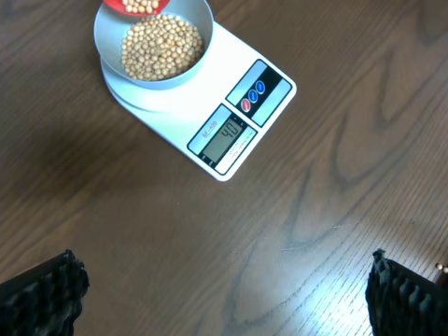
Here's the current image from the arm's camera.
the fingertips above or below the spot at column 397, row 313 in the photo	above
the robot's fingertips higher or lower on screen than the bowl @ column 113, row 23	lower
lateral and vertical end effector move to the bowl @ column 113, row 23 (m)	left 0.12; up 0.07
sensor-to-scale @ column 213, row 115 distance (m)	0.35
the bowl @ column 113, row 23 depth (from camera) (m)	0.32
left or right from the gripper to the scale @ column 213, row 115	left
